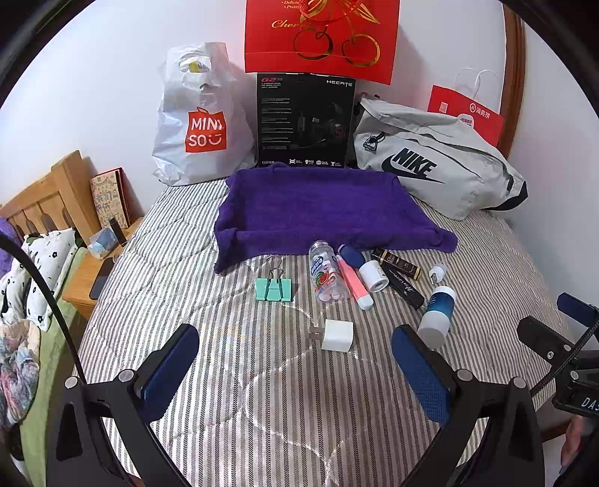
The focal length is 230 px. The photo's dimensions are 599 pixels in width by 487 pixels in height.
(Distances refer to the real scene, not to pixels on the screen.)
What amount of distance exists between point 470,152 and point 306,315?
1.460 ft

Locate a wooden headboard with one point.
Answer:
(45, 195)

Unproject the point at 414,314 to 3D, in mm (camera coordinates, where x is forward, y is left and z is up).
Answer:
(255, -148, -68)

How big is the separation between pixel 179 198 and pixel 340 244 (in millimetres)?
348

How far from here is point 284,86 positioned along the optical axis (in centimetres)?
37.7

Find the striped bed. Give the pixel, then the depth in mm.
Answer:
(262,412), 179 mm

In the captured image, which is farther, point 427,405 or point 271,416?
point 271,416

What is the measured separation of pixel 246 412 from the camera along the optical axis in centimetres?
17.8

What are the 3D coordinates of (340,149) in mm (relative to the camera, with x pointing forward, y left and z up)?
(488, -103, 259)

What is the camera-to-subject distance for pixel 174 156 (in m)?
0.406

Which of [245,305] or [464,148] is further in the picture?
[464,148]

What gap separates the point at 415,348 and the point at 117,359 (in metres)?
0.300

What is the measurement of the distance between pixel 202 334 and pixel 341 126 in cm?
48.2

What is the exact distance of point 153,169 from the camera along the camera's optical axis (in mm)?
583

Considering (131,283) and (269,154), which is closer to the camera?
(131,283)

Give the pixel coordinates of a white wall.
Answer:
(94, 94)

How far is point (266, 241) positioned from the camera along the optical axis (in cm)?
30.3

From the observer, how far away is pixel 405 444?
149mm

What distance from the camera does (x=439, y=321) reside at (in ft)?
0.684

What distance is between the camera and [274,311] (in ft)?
0.851

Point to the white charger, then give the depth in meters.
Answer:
(336, 335), 0.210 meters
